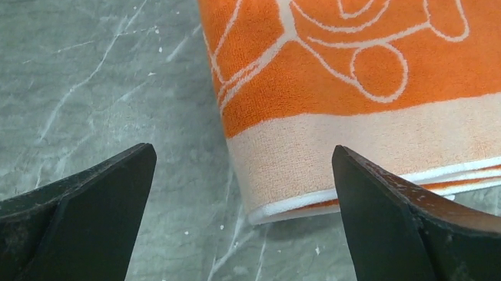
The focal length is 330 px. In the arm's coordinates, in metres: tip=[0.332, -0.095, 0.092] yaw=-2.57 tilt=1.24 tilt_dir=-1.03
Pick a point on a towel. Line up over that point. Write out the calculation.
Towel: pixel (399, 57)
Where the gripper would land: (238, 169)
Gap right in the picture ≈ 0.116 m
Gap up in the picture ≈ 0.088 m
Picture right, in the arm's axes = (cos(yaw), sin(yaw)) = (cos(-2.57), sin(-2.57)) = (-0.841, -0.541)
Picture up, in the arm's axes = (-sin(yaw), cos(yaw)) = (0.541, -0.841)
Move = gap right × picture right + gap up × picture up = 0.116 × (-0.841, -0.541) + 0.088 × (0.541, -0.841) = (-0.050, -0.137) m
New position = tip + move = (0.332, -0.095) + (-0.050, -0.137) = (0.282, -0.232) m
Length of the move = √((-0.050)² + (-0.137)²) = 0.146 m
Lined up before the move (within 0.02 m)? 0.146 ≥ 0.02, so no
